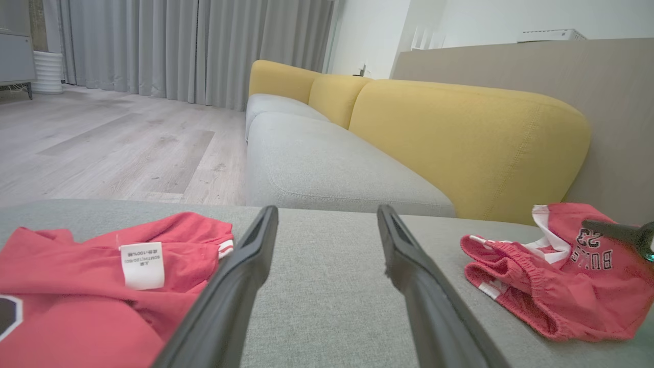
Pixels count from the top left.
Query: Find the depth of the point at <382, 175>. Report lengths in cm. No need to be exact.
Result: 70 centimeters
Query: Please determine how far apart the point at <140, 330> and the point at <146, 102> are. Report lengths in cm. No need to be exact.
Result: 323 centimeters
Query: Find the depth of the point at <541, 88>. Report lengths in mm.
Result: 843 millimeters
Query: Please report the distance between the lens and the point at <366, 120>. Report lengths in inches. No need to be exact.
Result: 55 inches
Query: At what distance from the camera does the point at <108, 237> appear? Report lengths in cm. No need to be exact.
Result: 22 centimeters
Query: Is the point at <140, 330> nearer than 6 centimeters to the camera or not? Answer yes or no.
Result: No
